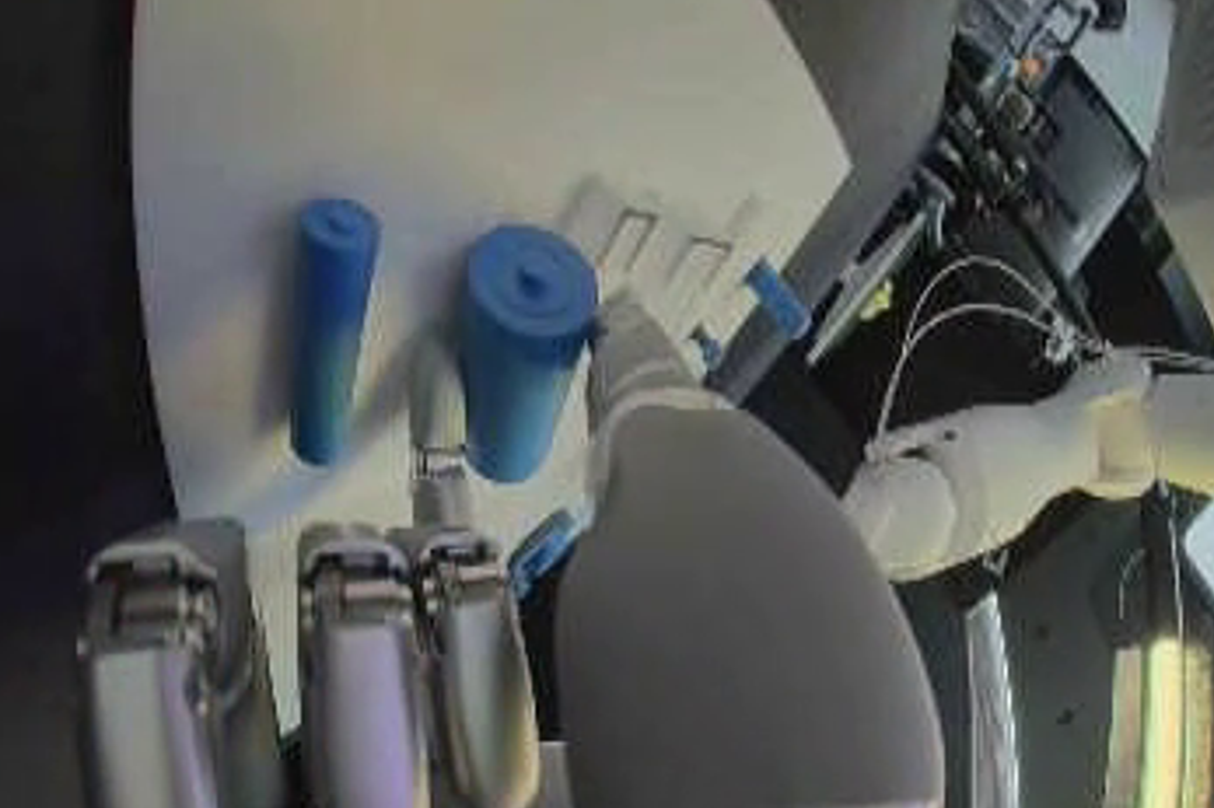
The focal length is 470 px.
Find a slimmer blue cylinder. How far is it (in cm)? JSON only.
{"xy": [330, 330], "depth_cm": 7.9}
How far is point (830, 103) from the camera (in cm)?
18.6
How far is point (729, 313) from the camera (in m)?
0.298
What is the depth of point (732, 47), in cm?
11.7
